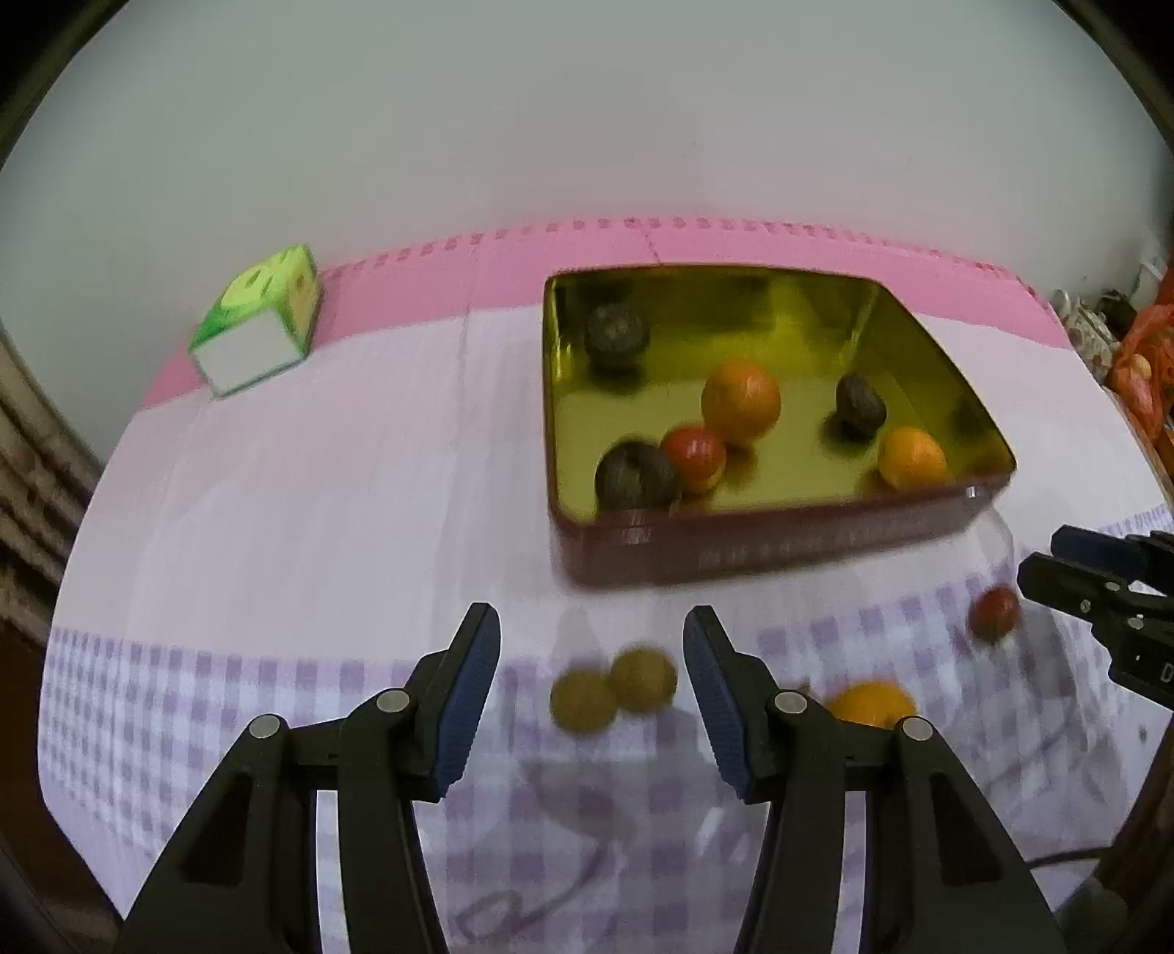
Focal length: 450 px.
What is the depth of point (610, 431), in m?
0.236
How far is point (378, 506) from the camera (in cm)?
21.6
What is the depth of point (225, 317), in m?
0.246
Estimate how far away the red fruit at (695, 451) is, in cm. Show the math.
True span ≈ 3.1 cm
Edges: (680, 426), (715, 485)
Span in the image = √((715 − 680)² + (485 − 426)²) = 69 px
Depth = focal length × true span / span in the image = 450 × 3.1 / 69 = 20.2 cm
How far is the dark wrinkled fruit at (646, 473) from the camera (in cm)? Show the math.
True span ≈ 3.5 cm
Edges: (595, 476), (677, 472)
Span in the image = √((677 − 595)² + (476 − 472)²) = 82 px
Depth = focal length × true span / span in the image = 450 × 3.5 / 82 = 19.2 cm
